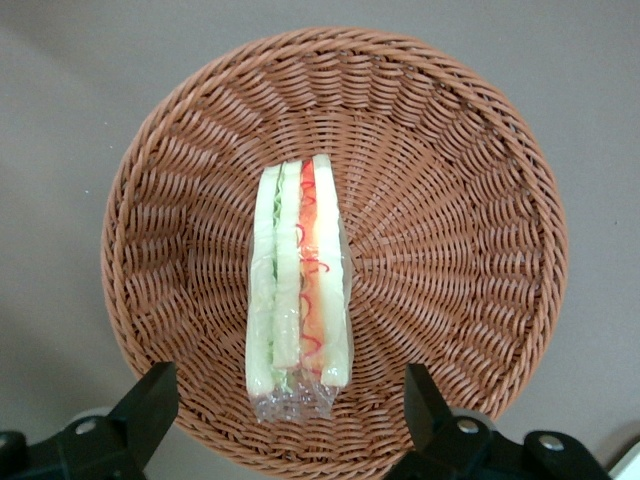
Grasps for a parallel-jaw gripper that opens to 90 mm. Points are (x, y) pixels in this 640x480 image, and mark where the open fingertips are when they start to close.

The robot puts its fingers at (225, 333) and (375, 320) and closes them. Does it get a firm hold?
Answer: Yes

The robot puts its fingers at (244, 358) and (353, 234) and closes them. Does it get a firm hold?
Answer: No

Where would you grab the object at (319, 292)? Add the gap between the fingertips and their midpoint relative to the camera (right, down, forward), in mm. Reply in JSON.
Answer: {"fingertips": [[215, 313], [381, 282]], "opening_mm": 89, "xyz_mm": [-13, 28, 204]}

